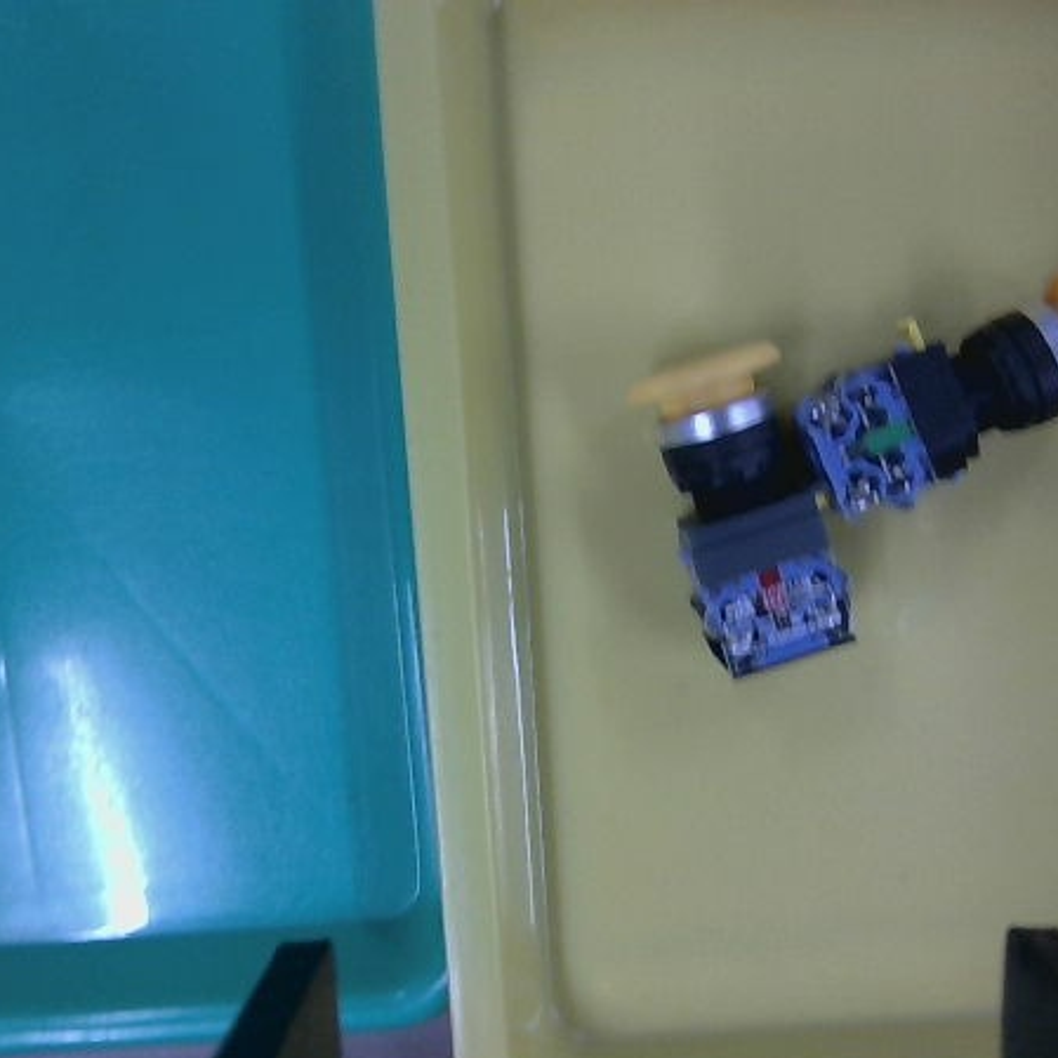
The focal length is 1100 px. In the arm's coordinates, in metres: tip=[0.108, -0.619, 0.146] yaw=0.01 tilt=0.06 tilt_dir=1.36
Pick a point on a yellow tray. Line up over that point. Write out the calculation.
Yellow tray: at (731, 896)
Spot straight below the gripper: (620, 752)
Error right in the image ≈ 0.030 m
Error up in the image ≈ -0.042 m
Image right, in the arm's axes = (cos(yaw), sin(yaw)) = (cos(0.01), sin(0.01)) = (1.000, 0.010)
Image up, in the arm's axes = (-sin(yaw), cos(yaw)) = (-0.010, 1.000)
Move = error right · image right + error up · image up = 0.030 · (1.000, 0.010) + (-0.042) · (-0.010, 1.000) = (0.030, -0.042) m
Goal = tip + move = (0.108, -0.619) + (0.030, -0.042) = (0.138, -0.661) m
Length of the move = √(0.030² + (-0.042)²) = 0.052 m
Lined up before moving (within 0.02 m)? 0.052 ≥ 0.02, so no
